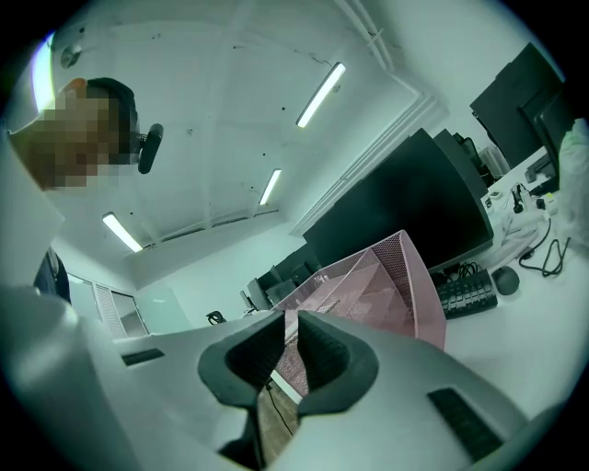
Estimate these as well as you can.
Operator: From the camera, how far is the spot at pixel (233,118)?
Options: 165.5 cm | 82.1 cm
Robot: 165.5 cm
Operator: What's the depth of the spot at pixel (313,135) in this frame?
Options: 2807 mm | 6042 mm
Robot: 2807 mm
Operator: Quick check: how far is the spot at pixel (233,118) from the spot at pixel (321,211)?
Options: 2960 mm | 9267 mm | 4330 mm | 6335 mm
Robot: 2960 mm
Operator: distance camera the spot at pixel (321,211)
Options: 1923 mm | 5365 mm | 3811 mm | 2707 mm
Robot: 3811 mm
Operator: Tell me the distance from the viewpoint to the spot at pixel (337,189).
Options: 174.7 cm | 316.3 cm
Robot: 316.3 cm
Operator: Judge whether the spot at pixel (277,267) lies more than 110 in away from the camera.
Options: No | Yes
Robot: No
